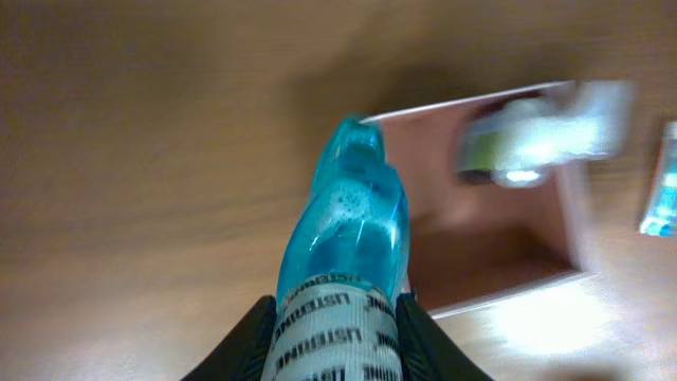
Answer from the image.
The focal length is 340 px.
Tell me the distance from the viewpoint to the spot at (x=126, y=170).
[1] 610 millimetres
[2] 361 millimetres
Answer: 2
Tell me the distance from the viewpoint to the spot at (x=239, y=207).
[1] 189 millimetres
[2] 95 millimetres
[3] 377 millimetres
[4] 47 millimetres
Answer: 3
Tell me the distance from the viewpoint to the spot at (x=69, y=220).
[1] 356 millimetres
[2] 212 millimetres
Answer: 1
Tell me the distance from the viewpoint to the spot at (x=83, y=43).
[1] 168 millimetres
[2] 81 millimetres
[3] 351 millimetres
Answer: 3
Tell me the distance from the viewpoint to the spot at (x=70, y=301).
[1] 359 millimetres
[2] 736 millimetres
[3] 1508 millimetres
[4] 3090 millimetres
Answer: 1
